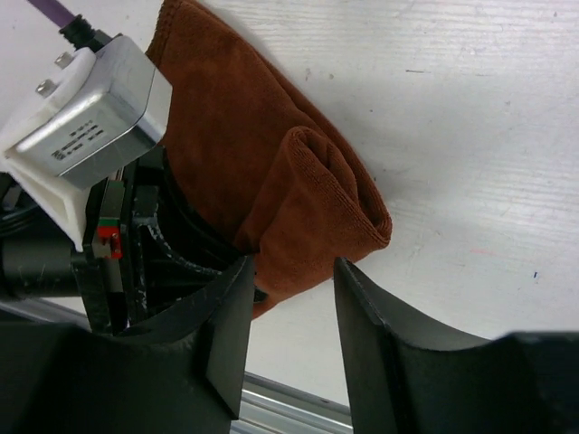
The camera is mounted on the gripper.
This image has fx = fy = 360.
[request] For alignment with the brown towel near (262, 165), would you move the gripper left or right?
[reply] Left.
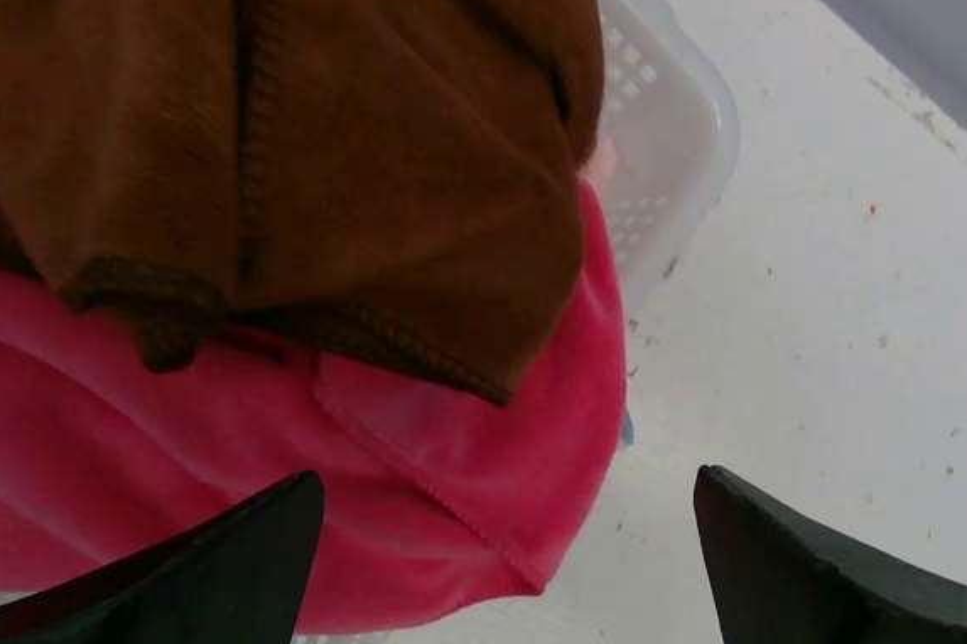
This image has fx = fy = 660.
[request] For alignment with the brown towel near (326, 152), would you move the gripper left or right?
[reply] Left.
